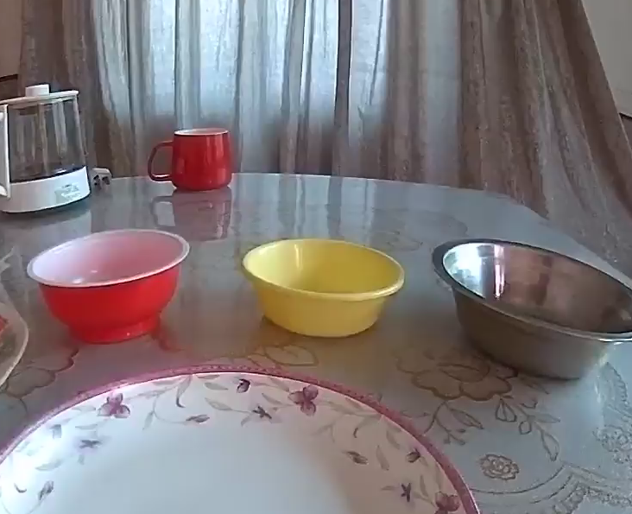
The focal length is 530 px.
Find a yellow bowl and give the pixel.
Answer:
(322, 286)

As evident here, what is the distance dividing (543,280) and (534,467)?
0.196 m

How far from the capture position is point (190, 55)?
177.2 centimetres

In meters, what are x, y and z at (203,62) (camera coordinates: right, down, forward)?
(-0.376, -0.714, 1.789)

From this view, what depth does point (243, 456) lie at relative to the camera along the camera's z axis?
0.233 metres

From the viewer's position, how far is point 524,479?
24.3 cm

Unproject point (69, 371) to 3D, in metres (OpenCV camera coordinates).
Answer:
(-0.156, 0.067, 0.306)

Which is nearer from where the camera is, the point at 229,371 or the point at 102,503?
the point at 102,503

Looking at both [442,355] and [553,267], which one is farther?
[553,267]

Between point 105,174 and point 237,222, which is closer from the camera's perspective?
point 237,222

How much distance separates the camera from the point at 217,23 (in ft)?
5.718

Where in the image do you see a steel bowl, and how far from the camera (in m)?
(545, 307), 0.404 m

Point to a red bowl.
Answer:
[110, 283]

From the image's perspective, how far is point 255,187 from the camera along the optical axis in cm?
79.3

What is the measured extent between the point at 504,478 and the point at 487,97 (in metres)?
1.735

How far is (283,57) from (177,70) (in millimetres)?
370

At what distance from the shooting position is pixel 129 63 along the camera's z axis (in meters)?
1.770

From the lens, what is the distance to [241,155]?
1.912 meters

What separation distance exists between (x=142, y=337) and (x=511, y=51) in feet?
5.841

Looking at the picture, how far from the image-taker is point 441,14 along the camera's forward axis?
173.4cm
